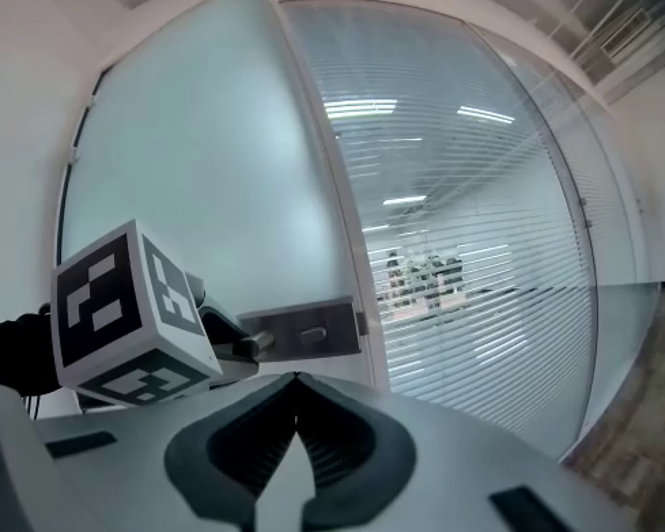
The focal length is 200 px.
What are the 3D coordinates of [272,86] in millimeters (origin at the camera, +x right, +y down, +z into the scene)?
(-156, -533, 477)

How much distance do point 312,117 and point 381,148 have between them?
7.55 inches

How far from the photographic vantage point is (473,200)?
0.509m

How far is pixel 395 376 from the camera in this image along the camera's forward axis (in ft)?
1.377

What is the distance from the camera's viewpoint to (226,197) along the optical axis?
42.2 centimetres

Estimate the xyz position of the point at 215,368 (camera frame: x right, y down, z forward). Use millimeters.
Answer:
(-62, 56, 93)

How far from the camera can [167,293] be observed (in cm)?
7.6

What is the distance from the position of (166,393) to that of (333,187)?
447 mm

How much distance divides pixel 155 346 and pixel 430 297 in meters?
0.495

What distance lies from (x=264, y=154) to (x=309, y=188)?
0.146 m

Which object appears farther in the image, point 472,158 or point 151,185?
point 472,158

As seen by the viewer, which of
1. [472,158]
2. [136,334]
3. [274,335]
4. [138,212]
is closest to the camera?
[136,334]

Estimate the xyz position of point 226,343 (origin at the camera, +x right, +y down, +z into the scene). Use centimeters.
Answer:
(-12.1, 9.1, 20.9)

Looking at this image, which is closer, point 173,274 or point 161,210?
point 173,274

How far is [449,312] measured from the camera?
1.505 feet

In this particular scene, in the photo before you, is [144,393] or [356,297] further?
[356,297]

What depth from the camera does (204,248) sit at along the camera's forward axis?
0.402 metres

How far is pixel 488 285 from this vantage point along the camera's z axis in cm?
48.5

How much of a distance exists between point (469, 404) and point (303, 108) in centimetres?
89.4

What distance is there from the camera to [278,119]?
0.464 meters

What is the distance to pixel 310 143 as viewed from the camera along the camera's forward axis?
1.521 feet

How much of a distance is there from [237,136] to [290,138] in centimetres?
14.0

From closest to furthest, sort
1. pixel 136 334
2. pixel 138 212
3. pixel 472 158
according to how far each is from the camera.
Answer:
pixel 136 334 < pixel 138 212 < pixel 472 158
